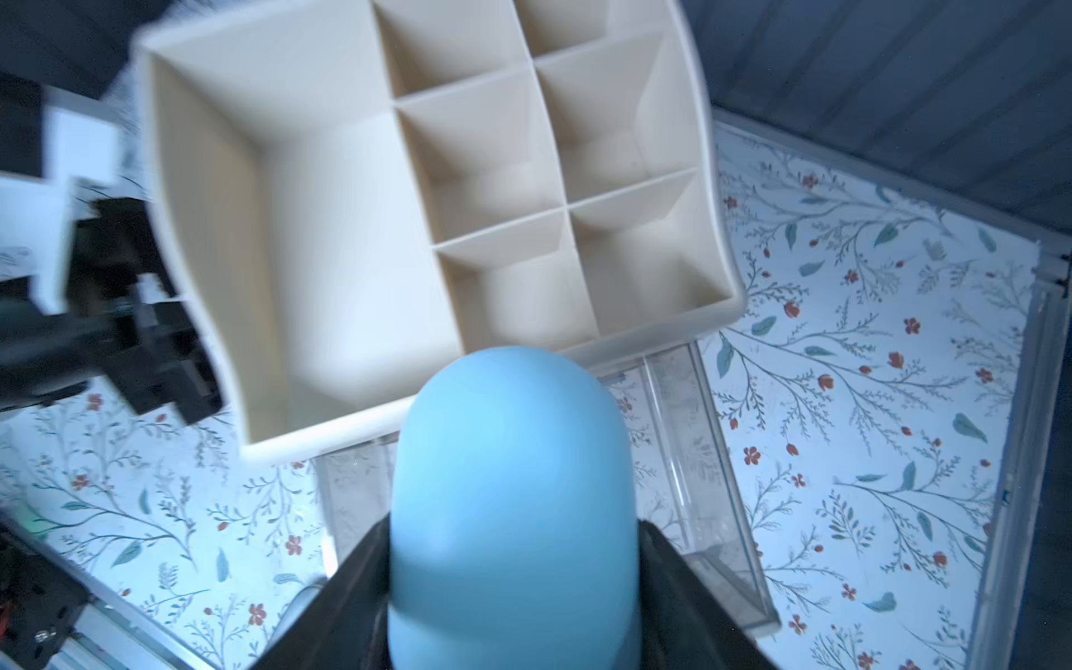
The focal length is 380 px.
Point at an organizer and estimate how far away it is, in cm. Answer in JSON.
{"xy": [333, 189], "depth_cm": 20.7}
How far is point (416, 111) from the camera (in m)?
0.17
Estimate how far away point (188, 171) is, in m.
0.17
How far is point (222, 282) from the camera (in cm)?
18.0
